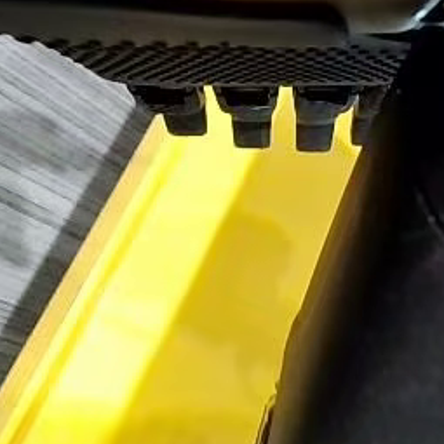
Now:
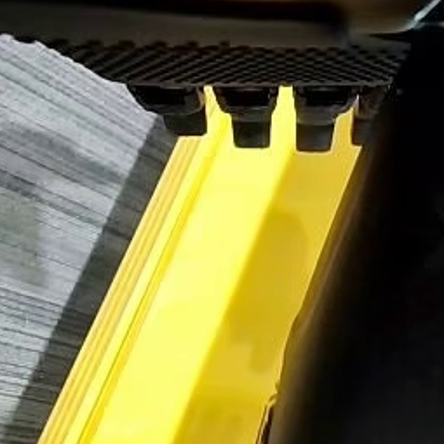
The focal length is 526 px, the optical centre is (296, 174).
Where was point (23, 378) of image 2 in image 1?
out of view
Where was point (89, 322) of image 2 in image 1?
[39, 321]
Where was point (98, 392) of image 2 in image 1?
[38, 391]
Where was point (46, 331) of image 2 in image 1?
out of view
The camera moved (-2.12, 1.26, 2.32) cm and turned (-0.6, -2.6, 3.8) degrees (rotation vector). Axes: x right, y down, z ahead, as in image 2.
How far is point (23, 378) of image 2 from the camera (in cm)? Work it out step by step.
In image 1: out of view, so can't triangulate
Depth ≈ 55.6 cm
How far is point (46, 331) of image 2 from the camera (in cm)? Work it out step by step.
In image 1: out of view, so can't triangulate
Depth ≈ 56.8 cm
